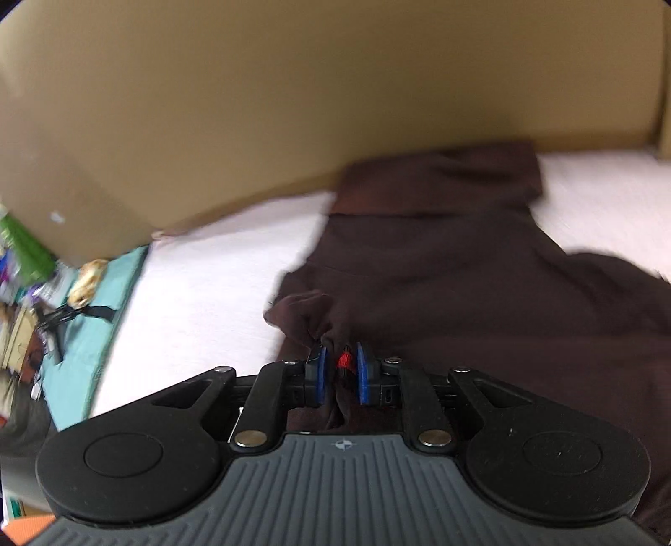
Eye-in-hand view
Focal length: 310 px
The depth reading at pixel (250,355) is 9 inches.
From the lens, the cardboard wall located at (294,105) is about 8 inches away.
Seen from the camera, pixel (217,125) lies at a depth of 9 inches.
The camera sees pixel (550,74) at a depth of 5 inches.
